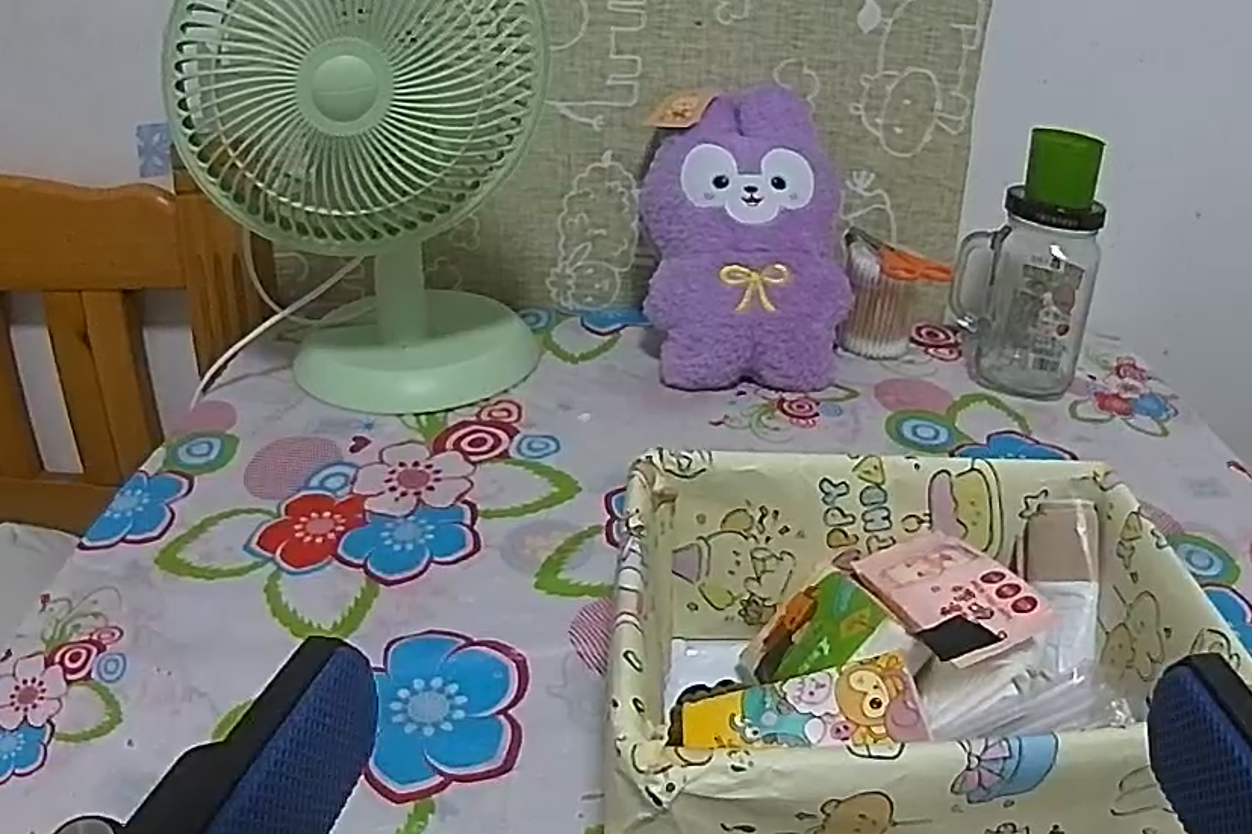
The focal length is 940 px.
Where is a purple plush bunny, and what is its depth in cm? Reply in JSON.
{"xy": [742, 259], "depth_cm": 59.8}
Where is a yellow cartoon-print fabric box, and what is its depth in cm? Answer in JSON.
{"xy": [886, 821], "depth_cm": 22.0}
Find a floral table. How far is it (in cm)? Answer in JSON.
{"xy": [386, 535], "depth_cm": 43.7}
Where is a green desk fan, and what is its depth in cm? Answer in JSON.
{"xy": [361, 138], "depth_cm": 43.8}
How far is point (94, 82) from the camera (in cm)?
58.9
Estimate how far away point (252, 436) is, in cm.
50.3
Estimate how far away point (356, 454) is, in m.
0.498
